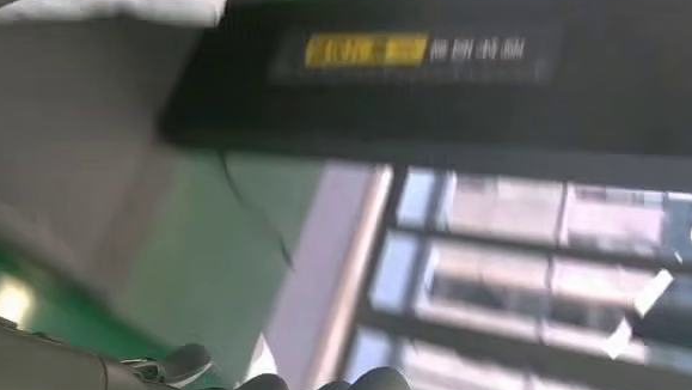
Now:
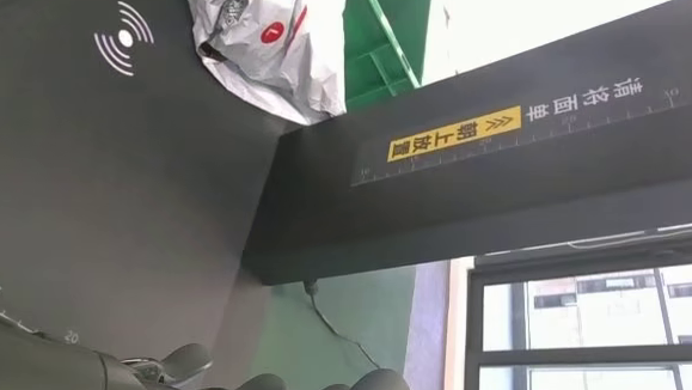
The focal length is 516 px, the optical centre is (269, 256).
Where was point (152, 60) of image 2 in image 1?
out of view
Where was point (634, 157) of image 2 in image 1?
[491, 117]
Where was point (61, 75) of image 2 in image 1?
out of view
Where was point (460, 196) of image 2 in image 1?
[352, 116]
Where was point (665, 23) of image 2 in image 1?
out of view
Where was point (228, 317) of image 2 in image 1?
[137, 182]
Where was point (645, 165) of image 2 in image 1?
[496, 127]
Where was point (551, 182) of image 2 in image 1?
[424, 122]
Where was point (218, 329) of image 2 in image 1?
[125, 192]
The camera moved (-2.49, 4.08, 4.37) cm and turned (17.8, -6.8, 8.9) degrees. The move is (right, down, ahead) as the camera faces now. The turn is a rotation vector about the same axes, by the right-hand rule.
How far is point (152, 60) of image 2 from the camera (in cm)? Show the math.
Same point in image 1: out of view, so can't triangulate
Estimated depth: about 36.9 cm
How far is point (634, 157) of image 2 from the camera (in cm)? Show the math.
Same point in image 1: (491, 117)
Lens distortion: small
With the camera's turn undone = (491, 117) rotated by (-17.8, 6.8, -8.9) degrees = (543, 239)
Parallax in x = 543 - 634 = -91 px
Pixels from centre = 543 - 269 = 274 px
Depth = (focal length * move right - pixels from centre * move ahead) / parallax = (516 * (-2.49) - 274 * 4.37) / (-91) = (-1284.84 - 1197.38) / (-91) = -2482.22 / (-91) = 27.3 cm
